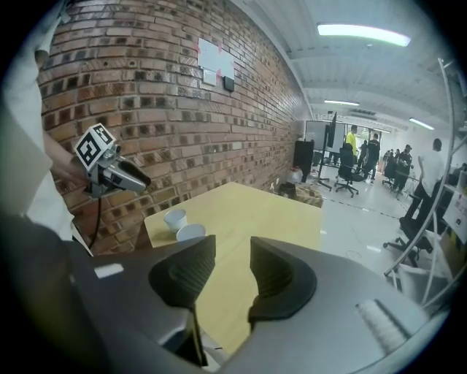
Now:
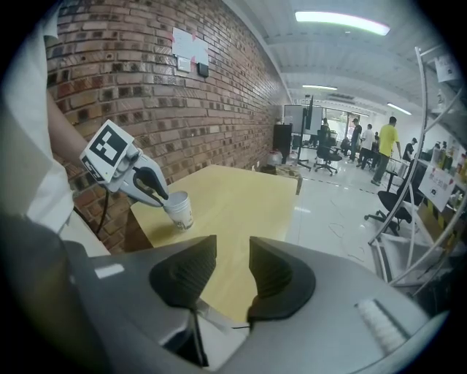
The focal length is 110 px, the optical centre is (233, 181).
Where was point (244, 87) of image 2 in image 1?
[268, 102]
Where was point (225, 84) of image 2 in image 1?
[250, 99]
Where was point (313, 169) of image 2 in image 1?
[333, 189]
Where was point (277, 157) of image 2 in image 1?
[297, 175]
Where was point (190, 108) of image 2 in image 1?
[213, 123]
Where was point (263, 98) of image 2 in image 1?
[286, 113]
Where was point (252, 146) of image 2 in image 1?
[272, 163]
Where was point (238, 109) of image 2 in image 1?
[262, 125]
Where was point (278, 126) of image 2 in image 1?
[299, 142]
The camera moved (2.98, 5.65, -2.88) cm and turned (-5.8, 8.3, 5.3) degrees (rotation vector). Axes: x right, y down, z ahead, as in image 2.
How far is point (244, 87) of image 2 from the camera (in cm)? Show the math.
Match in image 1: (268, 102)
Lens distortion: too large to triangulate
Depth ≈ 98.7 cm
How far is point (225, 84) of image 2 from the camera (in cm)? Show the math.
Match in image 1: (250, 99)
Lens distortion: too large to triangulate
Depth ≈ 75.9 cm
